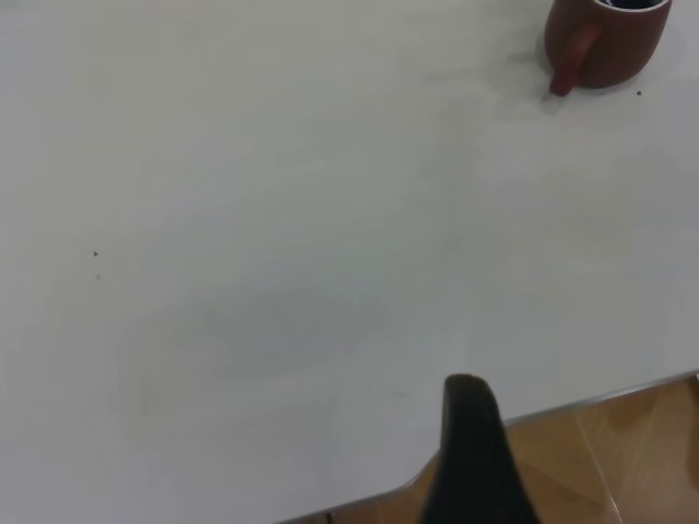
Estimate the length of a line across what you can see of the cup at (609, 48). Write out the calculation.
True size ≈ 9.1 cm
Opposite edges: (544, 48), (655, 48)
Apparent size = 655 − 544 = 111 px
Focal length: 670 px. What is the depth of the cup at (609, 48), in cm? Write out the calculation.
Distance = focal length × true size ÷ apparent size = 670 × 9.1 ÷ 111 = 54.9 cm
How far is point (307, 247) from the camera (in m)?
0.538
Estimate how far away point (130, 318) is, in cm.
51.3
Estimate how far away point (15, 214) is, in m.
0.555
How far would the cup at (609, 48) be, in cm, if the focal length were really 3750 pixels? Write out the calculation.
Distance = focal length × true size ÷ apparent size = 3750 × 9.1 ÷ 111 = 307.4 cm
